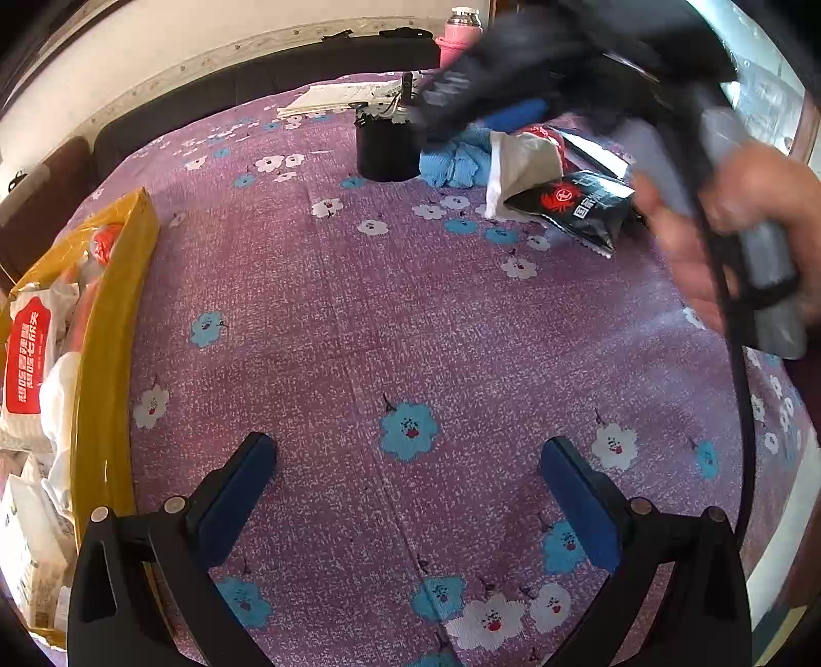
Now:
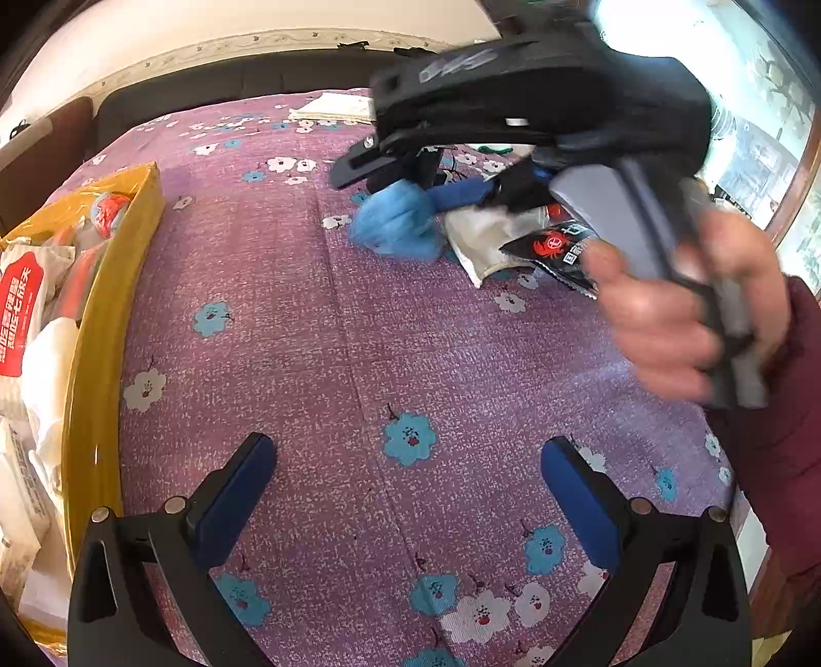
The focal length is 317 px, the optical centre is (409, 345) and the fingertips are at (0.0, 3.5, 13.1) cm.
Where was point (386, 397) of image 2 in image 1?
[381, 388]
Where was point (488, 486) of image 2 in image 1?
[499, 477]
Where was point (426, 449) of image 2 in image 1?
[426, 441]
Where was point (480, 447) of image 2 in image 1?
[489, 434]
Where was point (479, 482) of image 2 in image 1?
[487, 473]
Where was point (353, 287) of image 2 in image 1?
[346, 274]
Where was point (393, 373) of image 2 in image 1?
[389, 361]
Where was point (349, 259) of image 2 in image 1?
[341, 248]
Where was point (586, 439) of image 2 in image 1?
[613, 414]
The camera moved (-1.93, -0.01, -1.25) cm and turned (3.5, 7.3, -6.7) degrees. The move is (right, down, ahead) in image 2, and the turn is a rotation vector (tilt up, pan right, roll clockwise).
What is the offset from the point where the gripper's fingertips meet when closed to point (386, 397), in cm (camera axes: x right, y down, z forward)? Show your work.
In image 1: (381, 388)
Lens distortion: small
With the camera's turn undone = (381, 388) rotated by (-3.5, -7.3, 6.7) degrees = (333, 403)
Parallax in x = 333 - 386 = -53 px
Pixels from centre = 333 - 409 = -76 px
Depth = (focal length * move right - pixels from centre * move ahead) / parallax = (317 * (-1.93) - (-76) * (-1.25)) / (-53) = (-611.81 - 95) / (-53) = -706.81 / (-53) = 13.3 cm
Right of the camera = (x - centre x) * depth / focal length = (386 - 409) * 13.3 / 317 = -1.0 cm
Down from the camera = (y - centre y) * depth / focal length = (397 - 345) * 13.3 / 317 = 2.2 cm
From the fingertips = (right, down, depth) - fingertips = (-1.0, 2.2, 13.3) - (0.0, 3.5, 13.1) = (-1.0, -1.3, 0.2) cm
Would closing now pinch that exact spot? maybe
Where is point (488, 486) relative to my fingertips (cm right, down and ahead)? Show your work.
In image 1: (499, 477)
Lens distortion: small
With the camera's turn undone = (499, 477) rotated by (-3.5, -7.3, 6.7) degrees = (442, 504)
Parallax in x = 442 - 488 = -46 px
Pixels from centre = 442 - 409 = 33 px
Depth = (focal length * move right - pixels from centre * move ahead) / parallax = (317 * (-1.93) - 33 * (-1.25)) / (-46) = (-611.81 - (-41.25)) / (-46) = -570.56 / (-46) = 12.4 cm
Right of the camera ≈ 3.4 cm
Down from the camera ≈ 6.1 cm
From the fingertips = (right, down, depth) - fingertips = (3.4, 6.1, 12.4) - (0.0, 3.5, 13.1) = (3.4, 2.6, -0.7) cm
Would closing now pinch that exact spot? no
